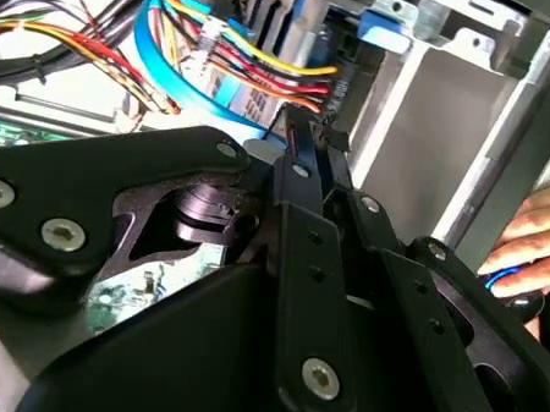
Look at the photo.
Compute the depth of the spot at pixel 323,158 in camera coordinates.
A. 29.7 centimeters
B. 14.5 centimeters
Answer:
B.
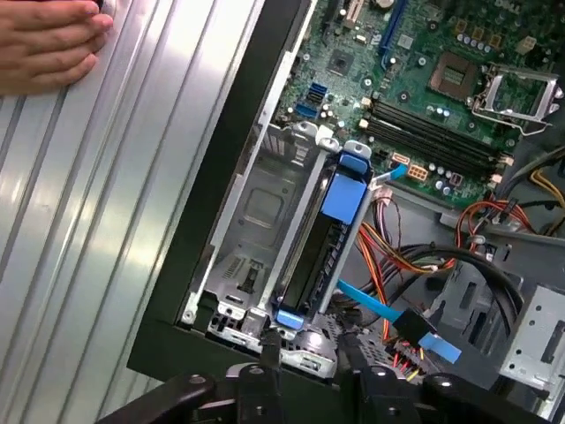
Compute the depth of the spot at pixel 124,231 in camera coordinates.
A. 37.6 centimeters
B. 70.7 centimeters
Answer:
A.
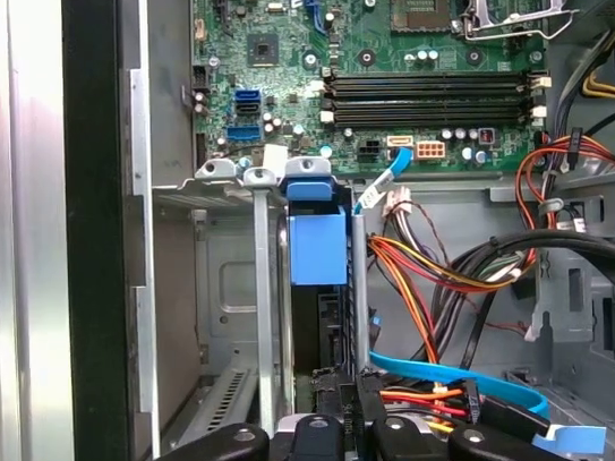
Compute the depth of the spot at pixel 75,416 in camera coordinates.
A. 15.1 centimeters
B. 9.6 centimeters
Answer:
A.
